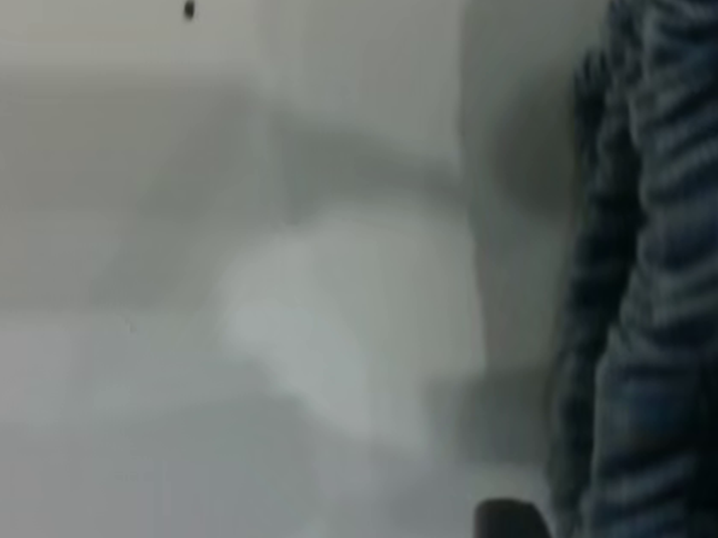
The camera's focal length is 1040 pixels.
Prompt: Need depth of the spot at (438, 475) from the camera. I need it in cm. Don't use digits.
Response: sixteen centimetres

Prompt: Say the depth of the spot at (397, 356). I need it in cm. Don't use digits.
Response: sixteen centimetres

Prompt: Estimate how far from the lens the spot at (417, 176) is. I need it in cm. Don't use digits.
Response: seventeen centimetres

